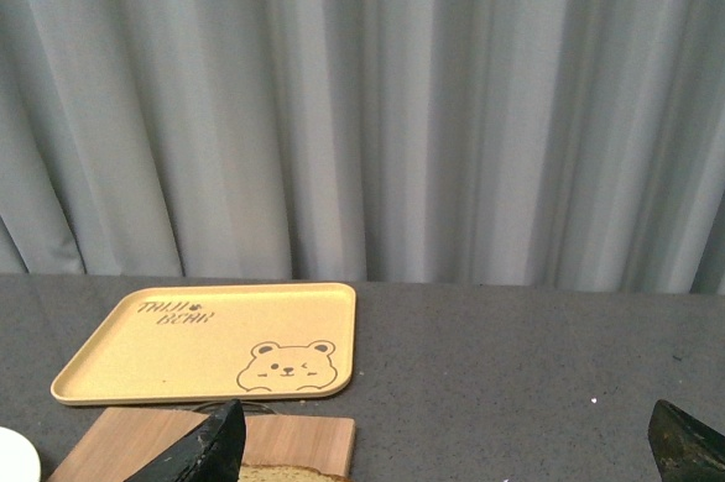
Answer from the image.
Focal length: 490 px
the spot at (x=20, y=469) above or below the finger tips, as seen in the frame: below
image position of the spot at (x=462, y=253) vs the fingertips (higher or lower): higher
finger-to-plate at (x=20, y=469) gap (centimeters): 45
